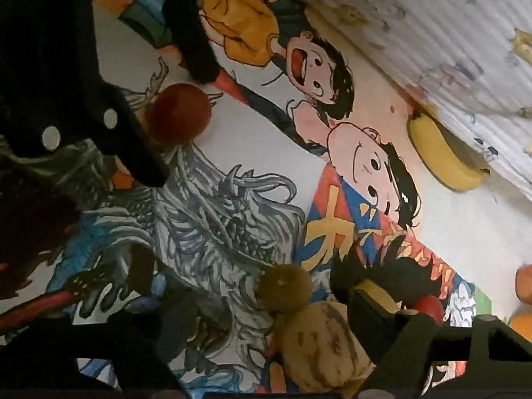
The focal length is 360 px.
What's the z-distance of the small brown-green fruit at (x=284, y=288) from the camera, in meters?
0.179 meters.
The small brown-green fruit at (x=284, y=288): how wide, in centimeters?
The small brown-green fruit at (x=284, y=288): about 3.1 centimeters.
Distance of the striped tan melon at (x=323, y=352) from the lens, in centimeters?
15.8 centimeters from the camera.
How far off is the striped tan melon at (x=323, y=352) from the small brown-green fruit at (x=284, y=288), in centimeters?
It's about 3.9 centimeters.
